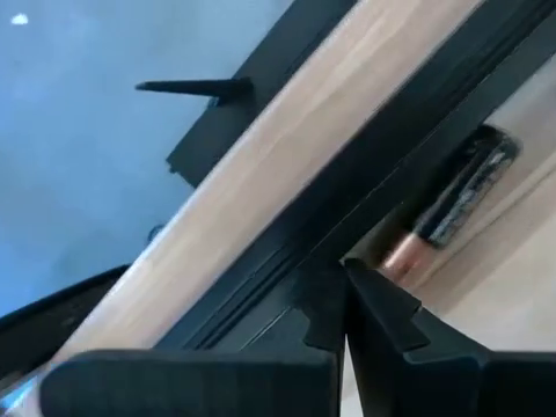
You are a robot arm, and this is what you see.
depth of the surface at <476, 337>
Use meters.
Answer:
I'd estimate 0.105 meters.
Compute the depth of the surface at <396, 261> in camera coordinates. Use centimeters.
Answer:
About 10.5 centimeters from the camera.
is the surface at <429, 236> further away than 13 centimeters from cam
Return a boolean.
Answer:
False
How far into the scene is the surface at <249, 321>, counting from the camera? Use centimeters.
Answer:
About 10.6 centimeters.
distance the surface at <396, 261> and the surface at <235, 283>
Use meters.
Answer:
That's roughly 0.046 meters.
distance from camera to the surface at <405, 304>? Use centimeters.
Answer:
Roughly 7.3 centimeters.
